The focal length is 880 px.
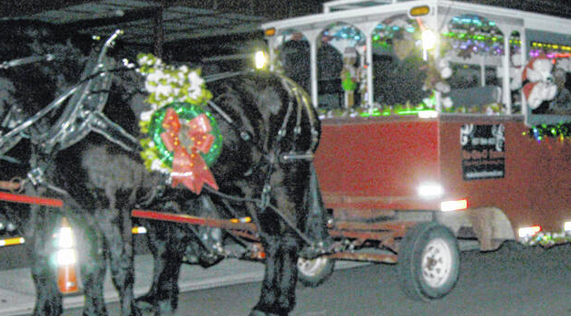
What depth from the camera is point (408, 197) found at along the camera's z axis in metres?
8.11

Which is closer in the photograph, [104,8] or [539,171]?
[539,171]

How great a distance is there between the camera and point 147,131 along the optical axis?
6434 millimetres

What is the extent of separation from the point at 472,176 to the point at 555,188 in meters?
1.41

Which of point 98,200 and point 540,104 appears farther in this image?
point 540,104

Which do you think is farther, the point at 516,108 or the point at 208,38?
the point at 208,38

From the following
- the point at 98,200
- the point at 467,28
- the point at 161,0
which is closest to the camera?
the point at 98,200

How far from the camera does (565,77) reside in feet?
31.7

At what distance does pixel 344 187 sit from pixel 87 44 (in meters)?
3.07

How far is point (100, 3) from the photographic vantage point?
52.5 feet

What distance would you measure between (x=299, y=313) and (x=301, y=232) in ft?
2.42

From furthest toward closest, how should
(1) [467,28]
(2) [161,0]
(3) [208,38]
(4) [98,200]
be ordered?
1. (3) [208,38]
2. (2) [161,0]
3. (1) [467,28]
4. (4) [98,200]

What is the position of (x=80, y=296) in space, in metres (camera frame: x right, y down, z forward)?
(-2.00, 1.35, 8.75)

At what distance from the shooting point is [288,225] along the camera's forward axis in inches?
296

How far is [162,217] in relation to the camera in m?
7.22

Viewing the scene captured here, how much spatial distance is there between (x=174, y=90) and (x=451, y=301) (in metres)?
3.44

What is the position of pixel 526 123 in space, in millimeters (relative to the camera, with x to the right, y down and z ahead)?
(2419, -343, 8792)

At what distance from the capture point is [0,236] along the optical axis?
13223mm

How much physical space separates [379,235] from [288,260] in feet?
3.48

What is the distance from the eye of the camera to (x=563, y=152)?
9.23 meters

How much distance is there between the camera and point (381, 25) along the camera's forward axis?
8.28 meters

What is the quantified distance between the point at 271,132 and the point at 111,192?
1.70 metres

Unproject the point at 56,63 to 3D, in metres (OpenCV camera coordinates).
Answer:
(-1.66, -0.68, 6.45)
